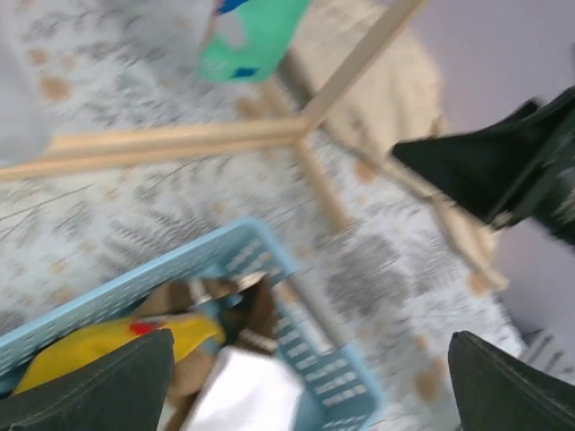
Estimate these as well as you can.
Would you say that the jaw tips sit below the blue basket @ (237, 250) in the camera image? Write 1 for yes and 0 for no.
1.
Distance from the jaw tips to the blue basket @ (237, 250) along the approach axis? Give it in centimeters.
23.1 centimeters.
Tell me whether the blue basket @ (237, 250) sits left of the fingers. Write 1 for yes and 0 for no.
1
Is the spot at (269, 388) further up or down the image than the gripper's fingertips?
Down.
